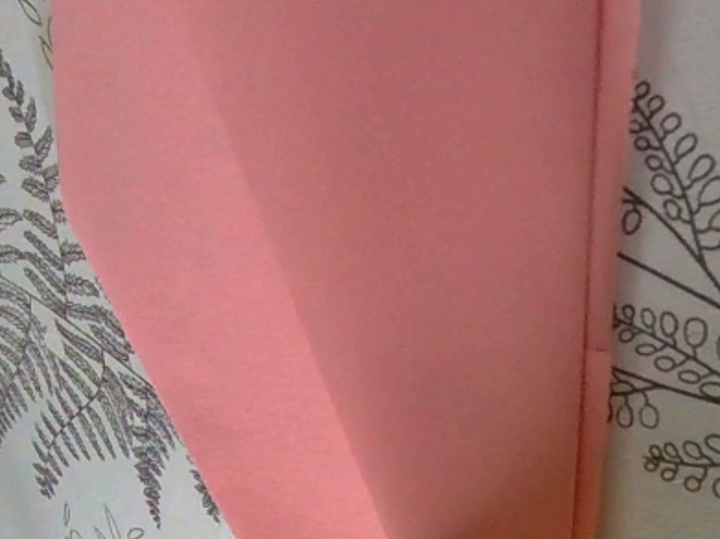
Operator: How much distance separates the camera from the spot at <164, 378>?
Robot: About 12 cm.
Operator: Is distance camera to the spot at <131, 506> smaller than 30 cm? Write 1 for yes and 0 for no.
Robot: 1
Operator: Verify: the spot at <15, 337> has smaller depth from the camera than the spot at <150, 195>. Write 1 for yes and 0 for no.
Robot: 0
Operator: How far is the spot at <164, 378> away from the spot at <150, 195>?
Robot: About 3 cm.
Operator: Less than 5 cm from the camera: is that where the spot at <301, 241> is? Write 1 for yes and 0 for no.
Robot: 0
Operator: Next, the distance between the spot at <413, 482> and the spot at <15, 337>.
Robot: About 11 cm.
